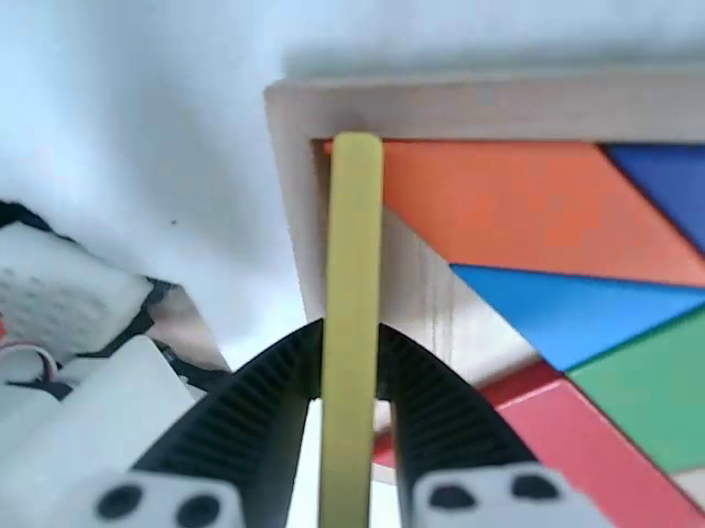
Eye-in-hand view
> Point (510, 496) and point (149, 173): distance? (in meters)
The distance is about 0.113 m.
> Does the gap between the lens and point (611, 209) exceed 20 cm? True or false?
false
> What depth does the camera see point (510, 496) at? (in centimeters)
About 7.3 cm.
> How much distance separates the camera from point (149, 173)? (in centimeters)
Close to 13.4 cm.
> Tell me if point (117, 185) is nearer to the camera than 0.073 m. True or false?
false
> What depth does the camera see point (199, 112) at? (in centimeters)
I'd estimate 12.0 cm.
